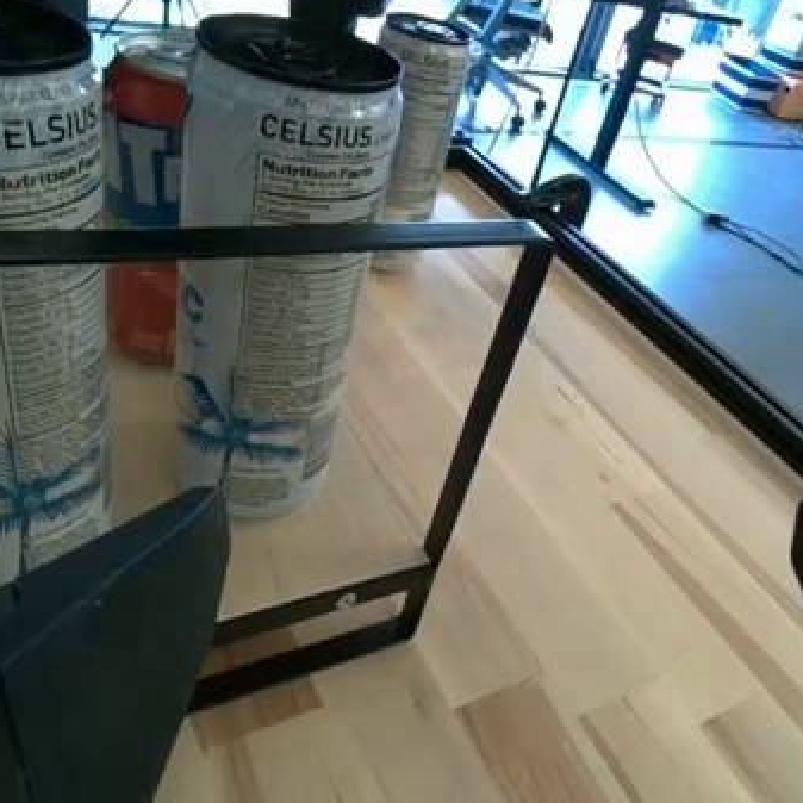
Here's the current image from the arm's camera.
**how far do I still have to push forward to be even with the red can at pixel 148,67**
Roughly 19.6 cm.

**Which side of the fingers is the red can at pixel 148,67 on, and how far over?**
Left: 11.8 cm.

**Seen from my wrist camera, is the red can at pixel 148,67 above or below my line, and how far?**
Up: 6.8 cm.

